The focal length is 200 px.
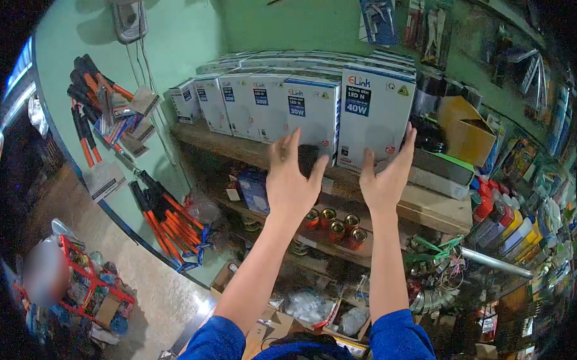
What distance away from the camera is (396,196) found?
0.303 meters

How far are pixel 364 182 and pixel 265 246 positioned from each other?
20.1cm

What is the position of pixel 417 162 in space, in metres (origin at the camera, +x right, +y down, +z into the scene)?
(0.257, -0.037, 0.330)

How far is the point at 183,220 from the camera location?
75.3cm

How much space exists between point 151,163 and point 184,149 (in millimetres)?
175

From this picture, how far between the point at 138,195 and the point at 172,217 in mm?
172

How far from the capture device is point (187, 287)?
4.606ft

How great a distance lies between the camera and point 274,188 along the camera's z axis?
329mm

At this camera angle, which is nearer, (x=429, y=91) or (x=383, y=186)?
(x=383, y=186)

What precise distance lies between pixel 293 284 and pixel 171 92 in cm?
114.3

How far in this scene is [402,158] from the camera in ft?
0.915

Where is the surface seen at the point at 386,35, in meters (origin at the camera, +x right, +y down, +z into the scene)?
(0.303, -0.458, 0.432)

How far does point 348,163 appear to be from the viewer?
39.7 centimetres

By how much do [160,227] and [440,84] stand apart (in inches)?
42.34

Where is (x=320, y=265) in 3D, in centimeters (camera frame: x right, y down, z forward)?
(16.3, 43.3, 92.2)

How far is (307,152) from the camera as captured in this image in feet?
1.230

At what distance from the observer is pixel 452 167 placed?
0.287 m

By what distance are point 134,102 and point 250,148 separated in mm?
459

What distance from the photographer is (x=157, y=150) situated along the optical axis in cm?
67.2
